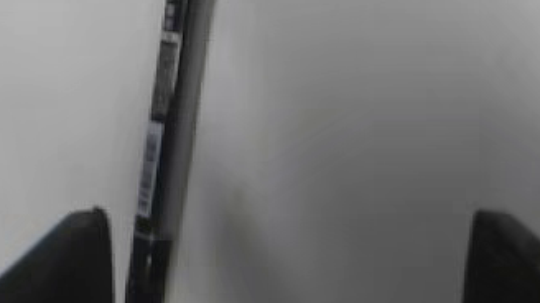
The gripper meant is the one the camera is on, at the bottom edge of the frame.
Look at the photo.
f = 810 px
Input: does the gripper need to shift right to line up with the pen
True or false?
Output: False.
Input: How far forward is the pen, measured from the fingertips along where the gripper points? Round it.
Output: Approximately 7 cm.
